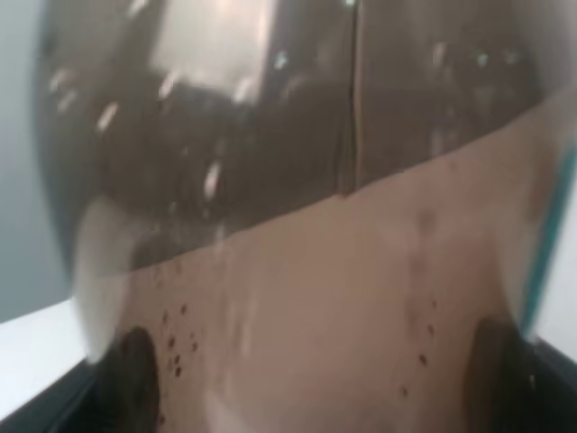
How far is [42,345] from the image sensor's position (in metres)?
0.24

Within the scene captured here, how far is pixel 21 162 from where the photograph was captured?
1.155 feet

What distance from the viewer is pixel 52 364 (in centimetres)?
23.4

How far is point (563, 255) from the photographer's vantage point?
303 millimetres

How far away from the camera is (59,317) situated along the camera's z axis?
0.841ft
